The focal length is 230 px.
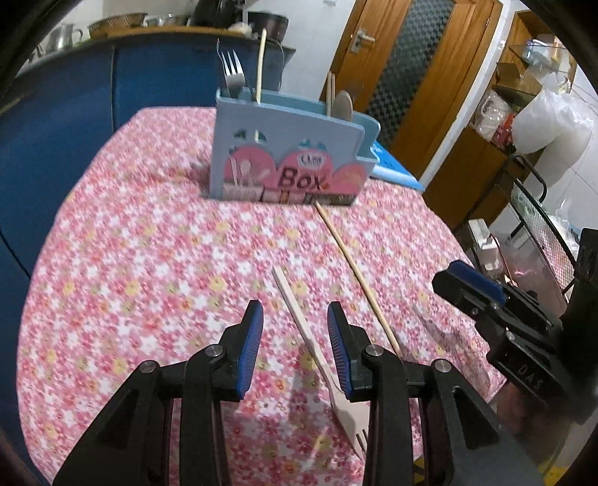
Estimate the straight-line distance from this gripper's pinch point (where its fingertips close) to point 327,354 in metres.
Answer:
0.055

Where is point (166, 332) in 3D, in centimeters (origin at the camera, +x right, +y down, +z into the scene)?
(-9.0, 5.7, 13.1)

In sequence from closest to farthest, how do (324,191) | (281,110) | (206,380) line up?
(206,380), (281,110), (324,191)

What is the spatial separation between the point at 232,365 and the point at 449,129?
168.5 centimetres

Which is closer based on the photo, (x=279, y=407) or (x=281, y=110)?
(x=279, y=407)

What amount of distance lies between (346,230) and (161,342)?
21.1 centimetres

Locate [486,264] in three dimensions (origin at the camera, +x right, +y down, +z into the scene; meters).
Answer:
(0.437, 0.035, 0.402)

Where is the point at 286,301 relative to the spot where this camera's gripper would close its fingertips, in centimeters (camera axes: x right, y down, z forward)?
(-0.9, 0.6, 4.5)

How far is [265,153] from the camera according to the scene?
20.3 cm

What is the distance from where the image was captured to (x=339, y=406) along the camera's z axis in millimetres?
127

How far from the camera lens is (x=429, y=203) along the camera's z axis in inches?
51.02

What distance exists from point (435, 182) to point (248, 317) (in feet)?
5.096

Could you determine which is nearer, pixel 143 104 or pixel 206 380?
pixel 206 380

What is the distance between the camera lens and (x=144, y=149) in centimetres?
25.6

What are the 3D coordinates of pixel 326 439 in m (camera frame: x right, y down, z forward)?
(0.019, 0.124, 0.112)

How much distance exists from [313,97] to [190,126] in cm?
127.4

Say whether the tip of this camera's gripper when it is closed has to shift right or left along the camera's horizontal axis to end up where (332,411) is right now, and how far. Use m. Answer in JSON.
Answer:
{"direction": "right", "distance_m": 0.023}

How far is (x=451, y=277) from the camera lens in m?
0.127

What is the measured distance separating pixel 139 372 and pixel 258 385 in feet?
0.289

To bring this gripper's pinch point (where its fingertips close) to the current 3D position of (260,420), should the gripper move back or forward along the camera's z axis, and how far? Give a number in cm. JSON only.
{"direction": "back", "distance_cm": 1.8}

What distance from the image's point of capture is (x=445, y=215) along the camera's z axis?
111.6 cm

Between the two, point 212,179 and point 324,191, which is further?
point 324,191

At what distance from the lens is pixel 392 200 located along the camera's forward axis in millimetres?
355

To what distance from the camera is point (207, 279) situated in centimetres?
16.8

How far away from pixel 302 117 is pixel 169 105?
62.8 cm

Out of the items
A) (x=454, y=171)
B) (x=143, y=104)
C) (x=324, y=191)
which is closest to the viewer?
(x=324, y=191)

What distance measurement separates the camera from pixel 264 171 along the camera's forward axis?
0.218 meters
